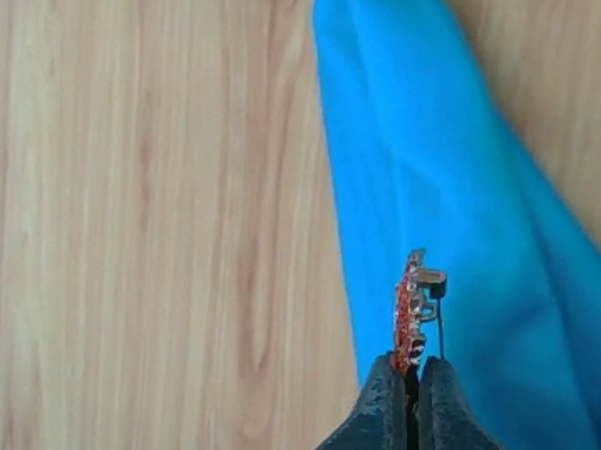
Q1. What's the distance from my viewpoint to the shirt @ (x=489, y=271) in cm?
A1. ~16.4cm

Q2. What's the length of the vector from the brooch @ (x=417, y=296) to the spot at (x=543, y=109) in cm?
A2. ~7.1cm

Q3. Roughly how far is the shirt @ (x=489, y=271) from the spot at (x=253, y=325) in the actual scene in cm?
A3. ~12.1cm

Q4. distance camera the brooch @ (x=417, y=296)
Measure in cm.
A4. ~13.8cm

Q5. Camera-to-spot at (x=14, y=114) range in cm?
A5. ~41.7cm

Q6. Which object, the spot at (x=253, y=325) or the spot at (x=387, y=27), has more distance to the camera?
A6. The spot at (x=253, y=325)

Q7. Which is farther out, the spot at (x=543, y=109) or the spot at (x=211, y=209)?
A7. The spot at (x=211, y=209)

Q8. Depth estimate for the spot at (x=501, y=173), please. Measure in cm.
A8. ~16.7cm

